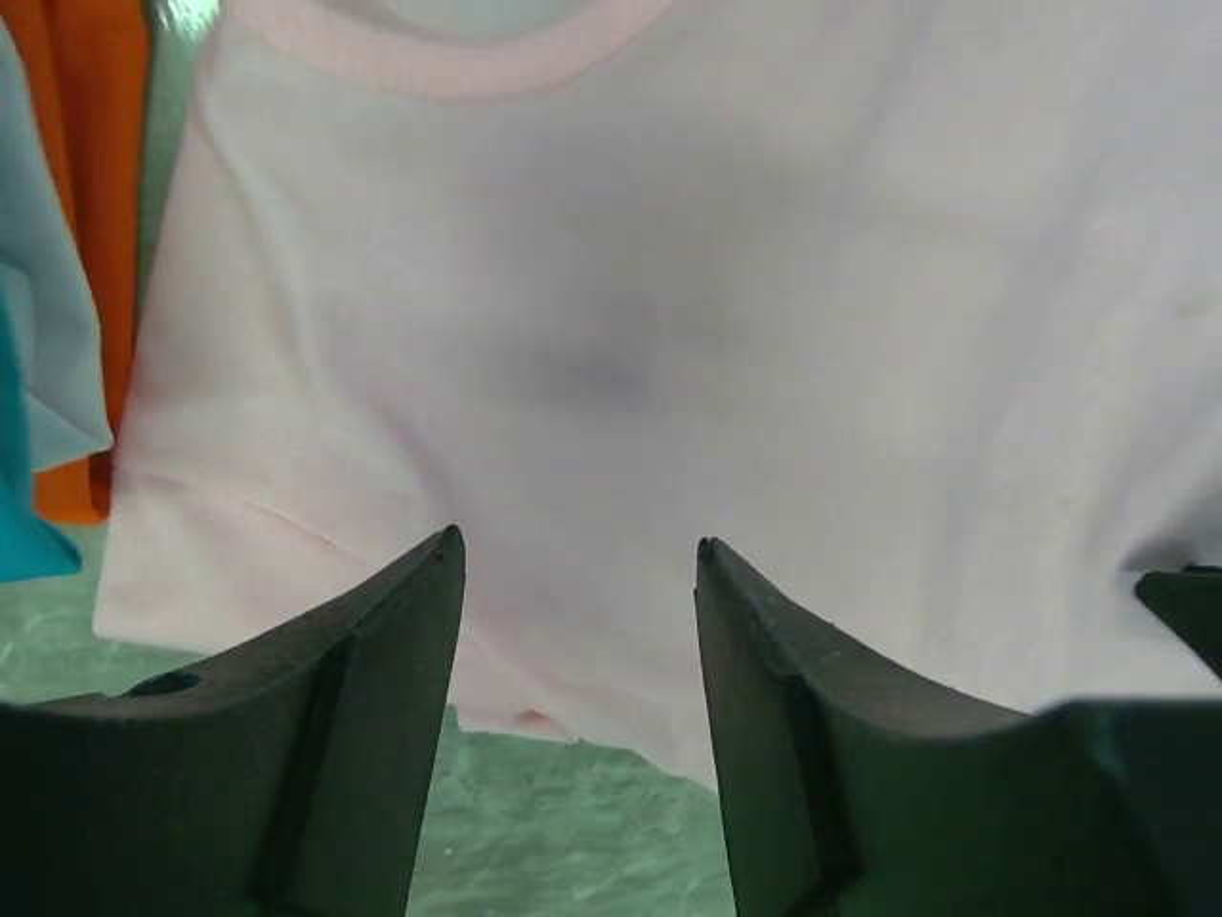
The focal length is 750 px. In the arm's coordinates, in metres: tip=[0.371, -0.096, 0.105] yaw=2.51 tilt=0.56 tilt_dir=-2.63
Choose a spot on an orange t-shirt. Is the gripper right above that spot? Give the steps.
Orange t-shirt: pixel (100, 37)
Spot straight below the gripper: (517, 409)
Error right in the image ≈ -0.093 m
Error up in the image ≈ 0.100 m
Image right, in the arm's axes = (cos(yaw), sin(yaw)) = (cos(2.51), sin(2.51)) = (-0.807, 0.590)
Image up, in the arm's axes = (-sin(yaw), cos(yaw)) = (-0.590, -0.807)
Move = error right · image right + error up · image up = -0.093 · (-0.807, 0.590) + 0.100 · (-0.590, -0.807) = (0.016, -0.136) m
Goal = tip + move = (0.371, -0.096) + (0.016, -0.136) = (0.387, -0.232) m
Distance to move = √(0.016² + (-0.136)²) = 0.137 m
Lined up (within 0.02 m)? 0.137 ≥ 0.02, so no
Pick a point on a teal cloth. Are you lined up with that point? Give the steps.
Teal cloth: pixel (35, 553)
Spot straight below the gripper: (517, 409)
Error right in the image ≈ -0.104 m
Error up in the image ≈ 0.002 m
Image right, in the arm's axes = (cos(yaw), sin(yaw)) = (cos(2.51), sin(2.51)) = (-0.807, 0.590)
Image up, in the arm's axes = (-sin(yaw), cos(yaw)) = (-0.590, -0.807)
Move = error right · image right + error up · image up = -0.104 · (-0.807, 0.590) + 0.002 · (-0.590, -0.807) = (0.083, -0.063) m
Goal = tip + move = (0.371, -0.096) + (0.083, -0.063) = (0.454, -0.159) m
Distance to move = √(0.083² + (-0.063)²) = 0.104 m
Lined up (within 0.02 m)? 0.104 ≥ 0.02, so no
